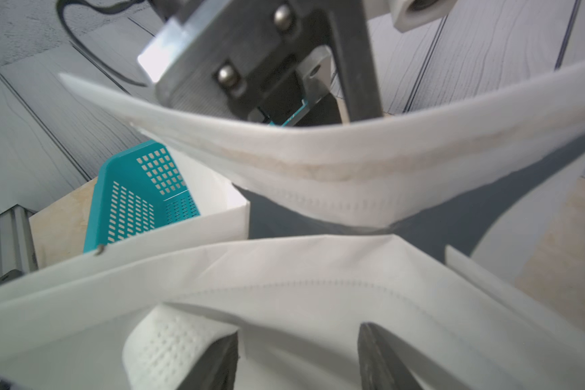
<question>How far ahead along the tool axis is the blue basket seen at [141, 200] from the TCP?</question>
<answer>27.5 cm</answer>
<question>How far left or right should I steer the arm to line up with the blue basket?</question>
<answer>26.0 cm left</answer>
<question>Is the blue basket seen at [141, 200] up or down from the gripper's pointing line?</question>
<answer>down</answer>
